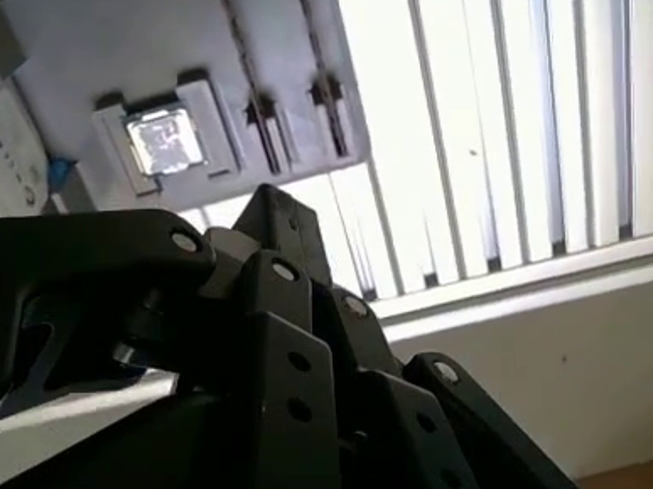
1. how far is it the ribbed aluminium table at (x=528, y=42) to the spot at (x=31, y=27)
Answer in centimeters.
Roughly 25.5 cm.
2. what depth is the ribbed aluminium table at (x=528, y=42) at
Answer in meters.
0.357 m from the camera.
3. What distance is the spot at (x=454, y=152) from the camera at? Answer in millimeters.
I'd say 387 mm.
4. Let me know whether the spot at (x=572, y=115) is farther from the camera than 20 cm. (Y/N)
Y
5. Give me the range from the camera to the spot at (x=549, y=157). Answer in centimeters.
The camera is 39.5 cm from the spot at (x=549, y=157).
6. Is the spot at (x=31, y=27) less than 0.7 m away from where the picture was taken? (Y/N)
Y
